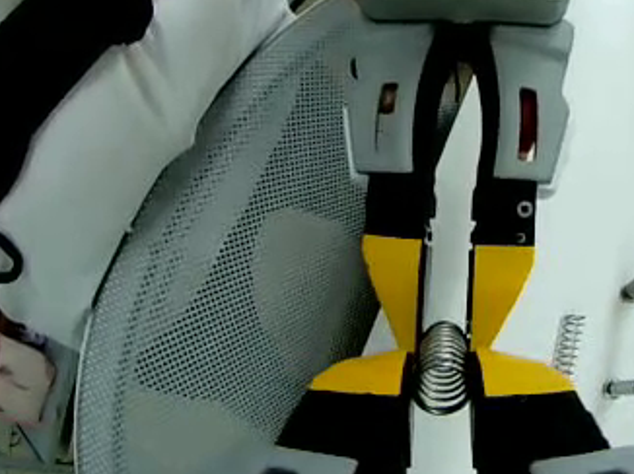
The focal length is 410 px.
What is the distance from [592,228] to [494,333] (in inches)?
8.52

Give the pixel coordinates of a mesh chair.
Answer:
[222, 282]

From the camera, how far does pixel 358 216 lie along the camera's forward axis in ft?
1.118

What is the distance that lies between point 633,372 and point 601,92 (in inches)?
10.66

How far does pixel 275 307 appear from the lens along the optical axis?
30.1 centimetres

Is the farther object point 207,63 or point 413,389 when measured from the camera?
point 207,63

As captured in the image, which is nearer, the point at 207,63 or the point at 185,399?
the point at 207,63

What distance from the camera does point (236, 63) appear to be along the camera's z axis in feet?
0.810

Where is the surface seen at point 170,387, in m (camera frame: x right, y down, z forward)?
(-0.099, 0.097, 0.240)

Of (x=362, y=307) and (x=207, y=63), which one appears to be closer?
(x=207, y=63)

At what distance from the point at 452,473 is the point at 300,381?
131 mm

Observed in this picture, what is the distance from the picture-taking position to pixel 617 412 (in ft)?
0.719

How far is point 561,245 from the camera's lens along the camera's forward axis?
0.912 ft

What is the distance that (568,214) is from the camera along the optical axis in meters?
0.284

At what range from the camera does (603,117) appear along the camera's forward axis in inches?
11.83

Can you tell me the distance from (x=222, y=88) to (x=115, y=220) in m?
0.113

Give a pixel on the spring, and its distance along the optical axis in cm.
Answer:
(440,366), 11.2 cm

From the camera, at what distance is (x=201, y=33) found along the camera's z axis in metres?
0.195

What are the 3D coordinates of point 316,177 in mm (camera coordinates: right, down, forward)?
(-1, -45, 312)
